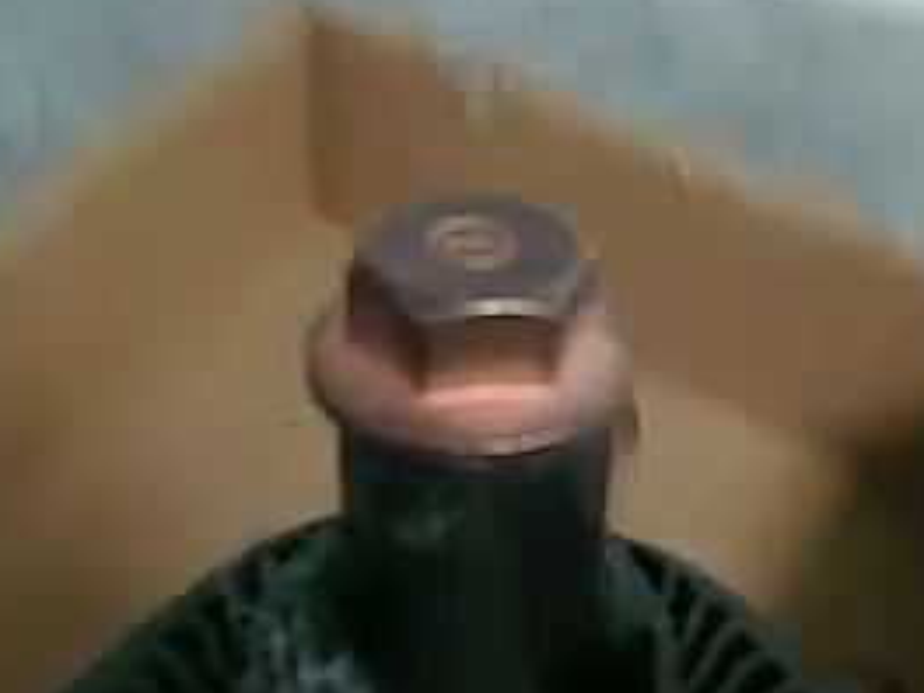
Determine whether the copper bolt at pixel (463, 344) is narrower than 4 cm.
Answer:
Yes
